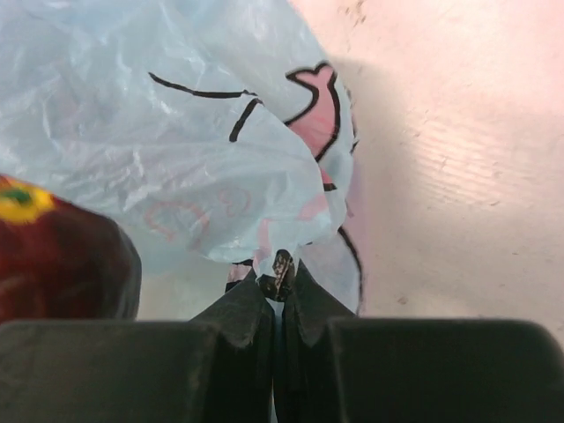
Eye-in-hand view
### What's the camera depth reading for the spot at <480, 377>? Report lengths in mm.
29

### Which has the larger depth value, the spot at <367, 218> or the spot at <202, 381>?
spot at <367, 218>

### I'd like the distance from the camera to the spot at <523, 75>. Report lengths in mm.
203

